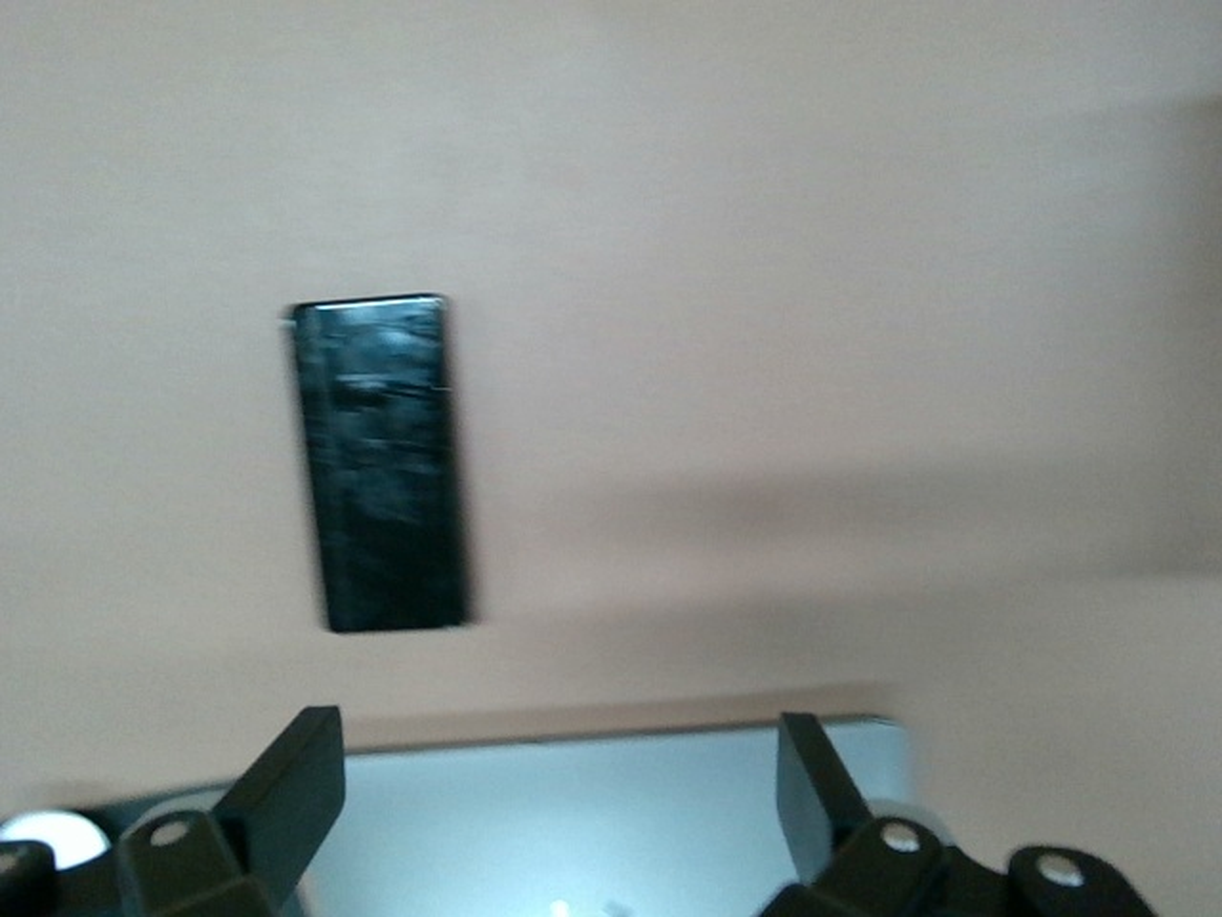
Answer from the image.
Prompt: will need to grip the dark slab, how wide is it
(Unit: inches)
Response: About 2.9 inches.

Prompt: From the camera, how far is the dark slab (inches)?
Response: About 13.9 inches.

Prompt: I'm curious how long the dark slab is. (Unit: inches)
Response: About 6.4 inches.

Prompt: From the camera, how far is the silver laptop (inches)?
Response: About 14.9 inches.

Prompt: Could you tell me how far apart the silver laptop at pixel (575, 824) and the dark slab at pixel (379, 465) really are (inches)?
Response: About 8.2 inches.

